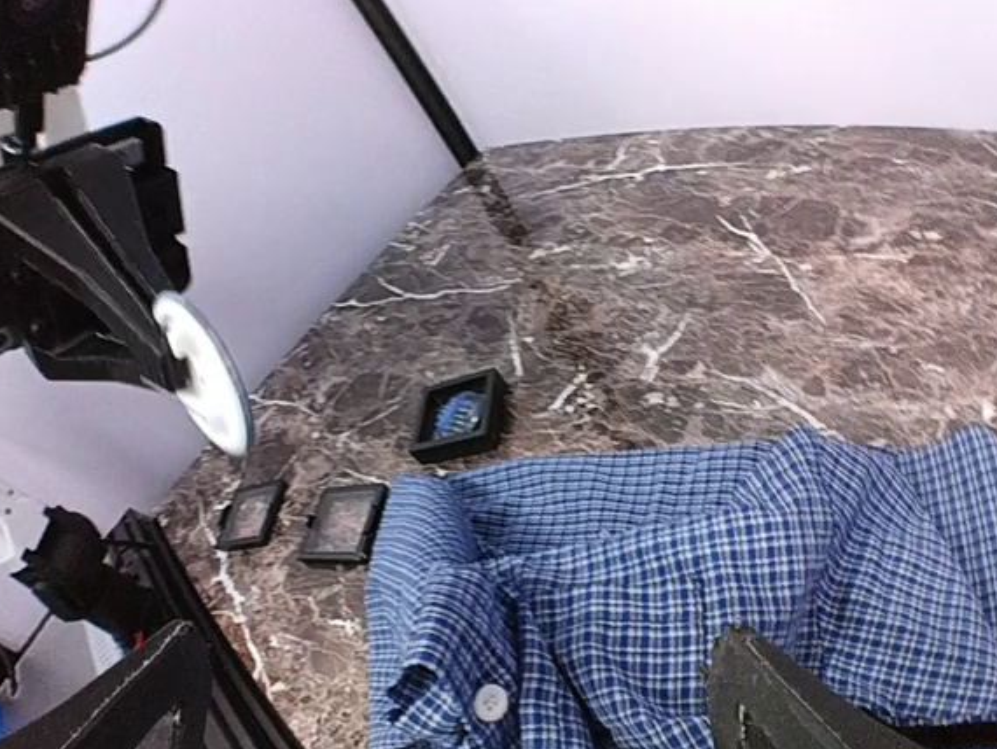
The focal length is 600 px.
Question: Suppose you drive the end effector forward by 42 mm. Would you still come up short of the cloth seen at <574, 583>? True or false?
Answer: True

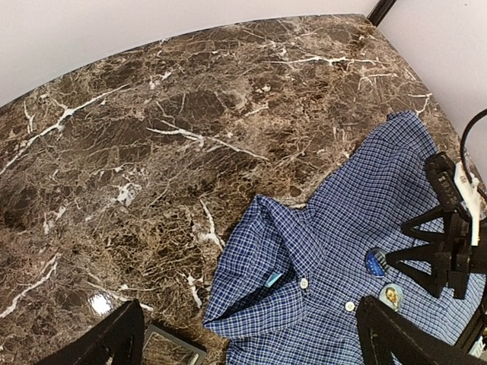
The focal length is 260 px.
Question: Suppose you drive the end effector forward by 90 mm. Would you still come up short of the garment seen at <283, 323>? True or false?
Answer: True

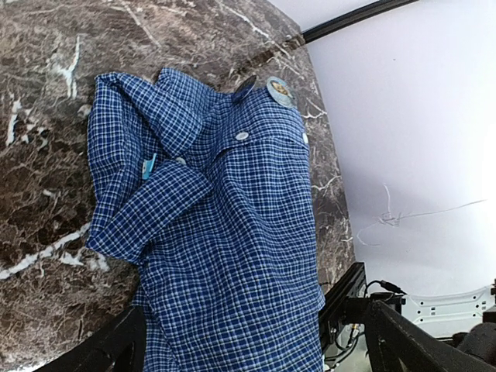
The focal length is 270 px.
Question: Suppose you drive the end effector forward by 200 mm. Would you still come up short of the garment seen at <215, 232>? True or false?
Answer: False

